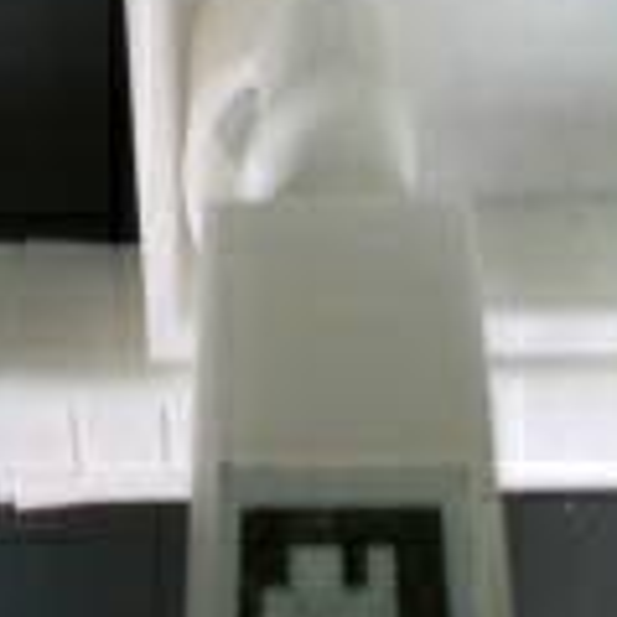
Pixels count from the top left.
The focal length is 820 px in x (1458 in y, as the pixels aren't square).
Q1. Please tell me the depth of pixel column 267, row 12 as seen from the camera.
(A) 93 millimetres
(B) 281 millimetres
(C) 162 millimetres
A1. C

Q2. How far off is pixel column 510, row 272 from whoever took this picture?
(A) 183 millimetres
(B) 278 millimetres
A2. A

Q3. what is distance of pixel column 479, row 158 to the camera
(A) 193 millimetres
(B) 347 millimetres
A3. A

